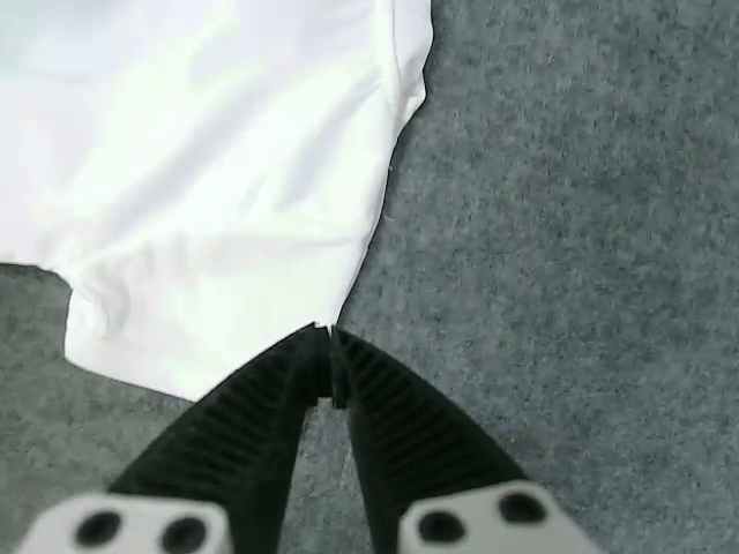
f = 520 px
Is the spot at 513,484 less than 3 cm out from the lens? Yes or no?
No

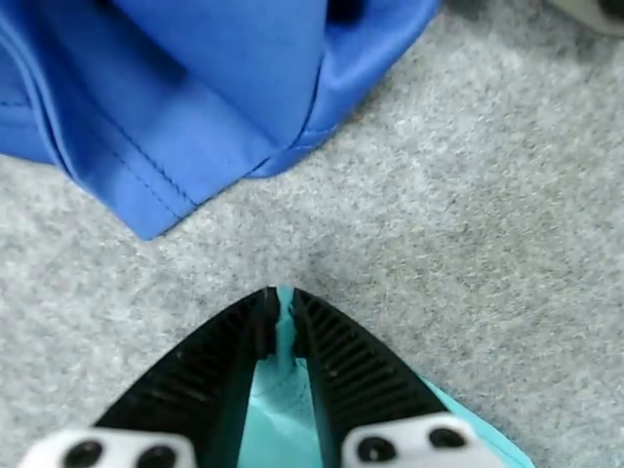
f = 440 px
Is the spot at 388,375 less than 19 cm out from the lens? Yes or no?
Yes

